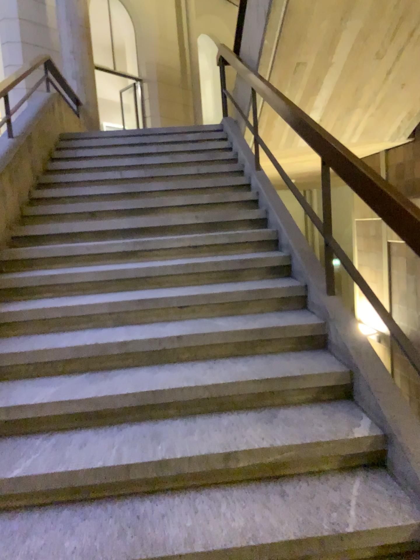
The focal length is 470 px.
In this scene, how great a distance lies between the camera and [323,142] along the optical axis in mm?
2373

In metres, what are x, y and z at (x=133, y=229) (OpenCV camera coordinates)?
(-0.57, -0.33, 3.52)

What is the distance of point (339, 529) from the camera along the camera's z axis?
1.52 metres

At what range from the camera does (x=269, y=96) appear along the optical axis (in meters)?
3.09

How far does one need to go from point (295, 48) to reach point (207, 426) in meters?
3.77

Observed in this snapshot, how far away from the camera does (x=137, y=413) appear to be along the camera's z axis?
2121 millimetres

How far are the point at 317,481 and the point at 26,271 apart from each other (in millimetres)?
2167

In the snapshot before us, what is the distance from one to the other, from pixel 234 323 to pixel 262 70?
3.17 meters

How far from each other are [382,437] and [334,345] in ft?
1.96

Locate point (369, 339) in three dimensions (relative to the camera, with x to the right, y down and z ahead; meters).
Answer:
(0.72, 0.29, 2.10)

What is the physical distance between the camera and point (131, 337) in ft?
8.10

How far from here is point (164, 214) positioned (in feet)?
12.2

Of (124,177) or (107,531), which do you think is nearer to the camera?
(107,531)

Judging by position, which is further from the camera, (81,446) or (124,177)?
(124,177)

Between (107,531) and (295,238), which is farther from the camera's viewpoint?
(295,238)

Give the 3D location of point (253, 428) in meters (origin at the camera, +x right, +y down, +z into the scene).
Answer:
(0.18, 0.64, 1.94)

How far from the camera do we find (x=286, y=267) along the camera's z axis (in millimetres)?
3139

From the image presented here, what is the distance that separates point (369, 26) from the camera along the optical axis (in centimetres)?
425

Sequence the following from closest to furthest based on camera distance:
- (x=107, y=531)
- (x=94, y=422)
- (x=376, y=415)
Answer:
1. (x=107, y=531)
2. (x=376, y=415)
3. (x=94, y=422)

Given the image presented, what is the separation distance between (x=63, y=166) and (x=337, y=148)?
3.21m

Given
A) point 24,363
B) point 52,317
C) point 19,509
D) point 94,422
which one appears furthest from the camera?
point 52,317

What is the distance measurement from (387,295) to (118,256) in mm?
1903

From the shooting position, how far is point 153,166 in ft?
15.3
